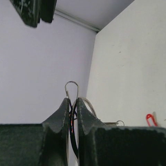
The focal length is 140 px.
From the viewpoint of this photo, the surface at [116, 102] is 0.530 metres away.
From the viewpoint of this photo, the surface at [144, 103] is 0.414 metres away.
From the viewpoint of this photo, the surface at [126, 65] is 0.530 metres away.
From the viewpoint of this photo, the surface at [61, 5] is 0.751 metres away.
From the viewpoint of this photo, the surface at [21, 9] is 0.118 metres away.
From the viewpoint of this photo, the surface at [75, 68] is 0.801 metres away.
